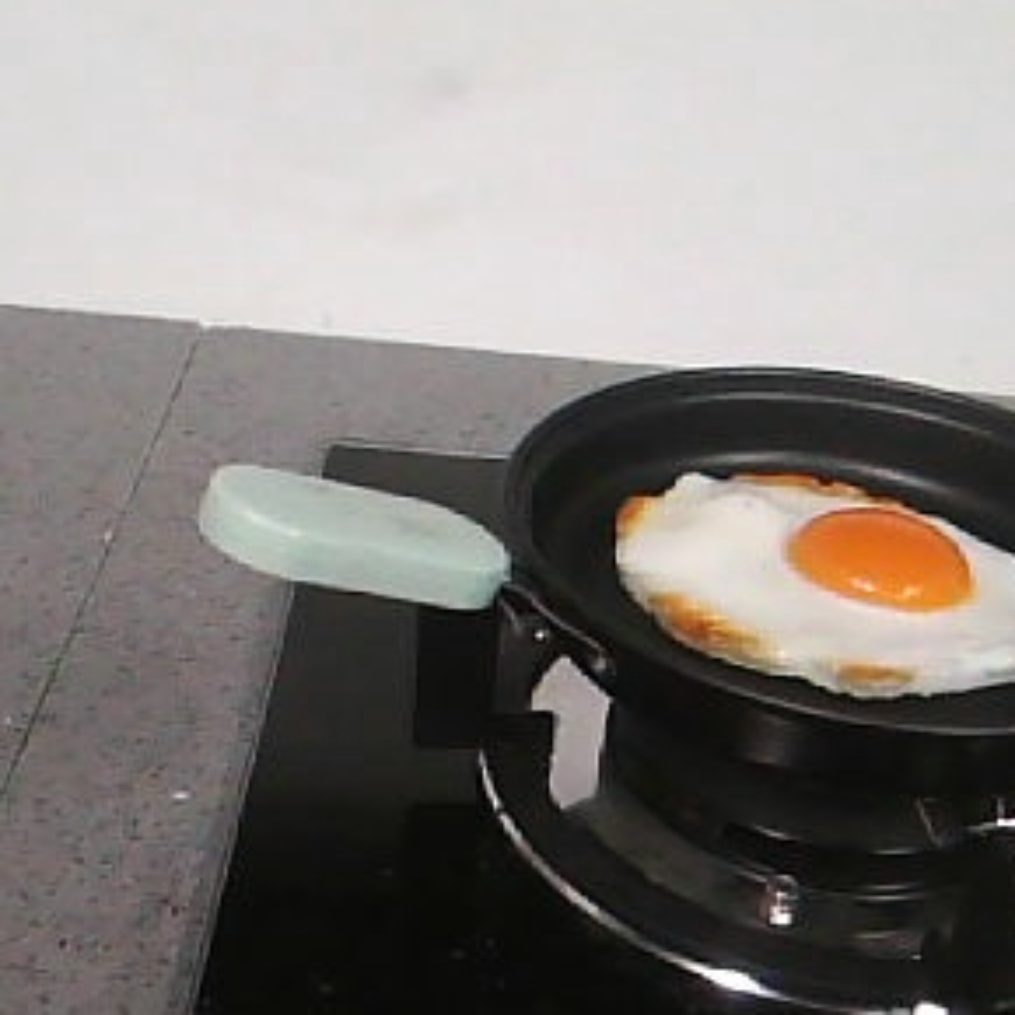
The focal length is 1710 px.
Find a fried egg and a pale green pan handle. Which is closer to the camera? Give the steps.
Fried egg: pixel (792, 575), depth ≈ 40.4 cm
Pale green pan handle: pixel (292, 526), depth ≈ 31.9 cm
Compare the depths: 31.9 < 40.4
Closer to the camera: pale green pan handle
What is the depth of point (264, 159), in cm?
65.3
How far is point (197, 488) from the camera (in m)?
0.58
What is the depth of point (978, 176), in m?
0.65
